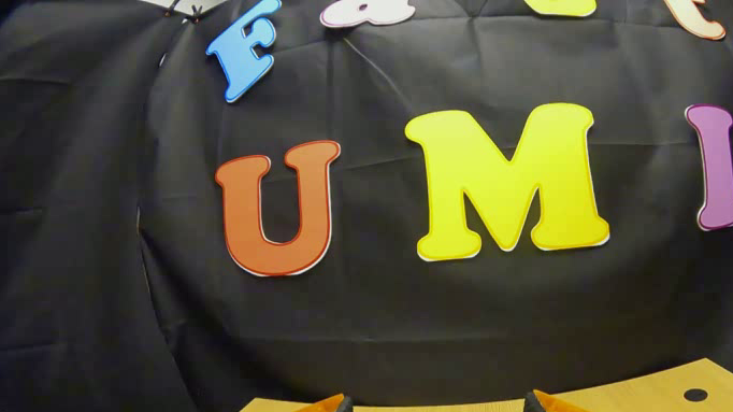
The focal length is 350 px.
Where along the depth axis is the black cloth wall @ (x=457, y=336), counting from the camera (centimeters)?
56.7 cm
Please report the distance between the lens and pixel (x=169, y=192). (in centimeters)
75.3 cm
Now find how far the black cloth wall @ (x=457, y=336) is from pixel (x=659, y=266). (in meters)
0.430 m
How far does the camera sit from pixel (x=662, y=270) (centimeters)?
46.5 cm
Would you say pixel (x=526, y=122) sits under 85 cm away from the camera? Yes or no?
Yes
